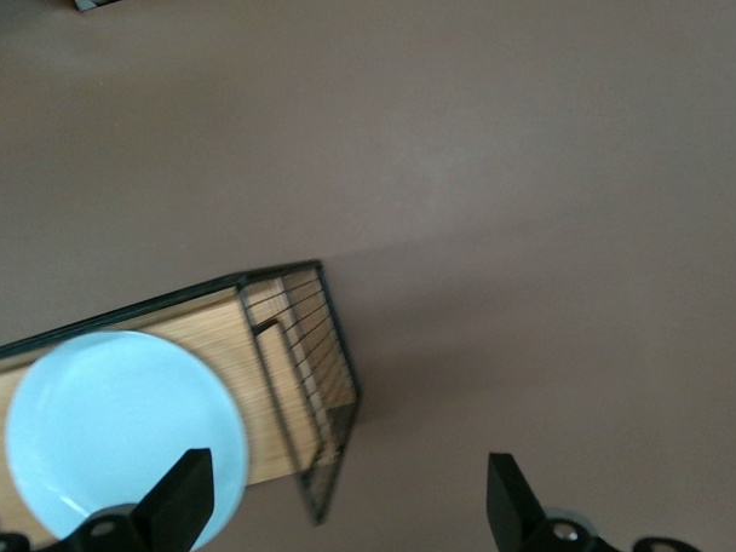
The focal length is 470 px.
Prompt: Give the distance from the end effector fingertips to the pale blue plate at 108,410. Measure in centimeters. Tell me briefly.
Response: approx 29.2 centimetres

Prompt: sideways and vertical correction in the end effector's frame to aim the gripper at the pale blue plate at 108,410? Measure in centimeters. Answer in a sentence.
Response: The gripper should go 20.6 centimetres left and 5.7 centimetres down.

